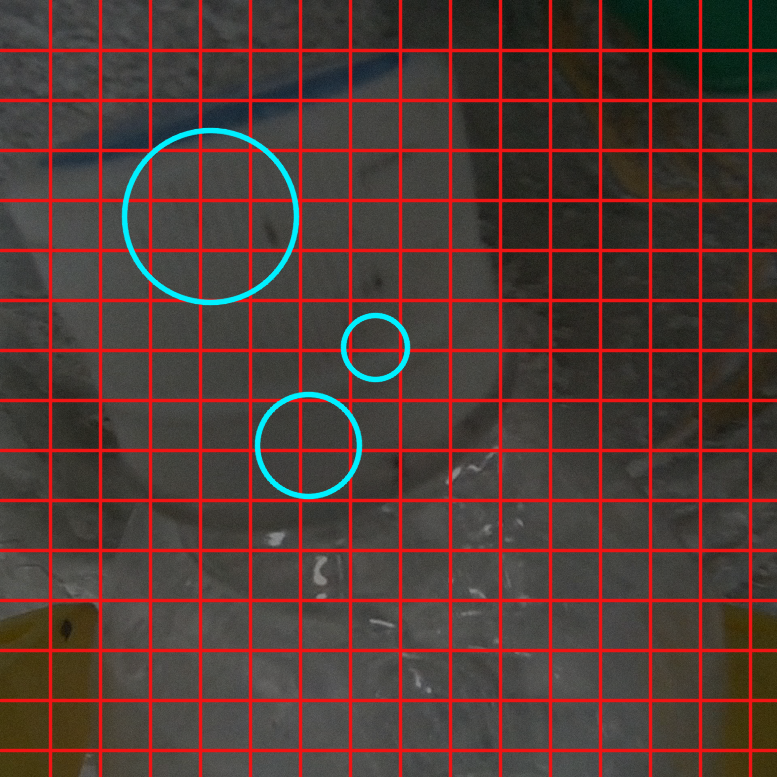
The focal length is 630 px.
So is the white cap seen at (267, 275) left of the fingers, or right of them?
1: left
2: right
1
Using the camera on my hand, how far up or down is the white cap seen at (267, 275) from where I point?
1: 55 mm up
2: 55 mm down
1
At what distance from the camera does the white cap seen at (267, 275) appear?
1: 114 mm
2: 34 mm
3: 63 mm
3
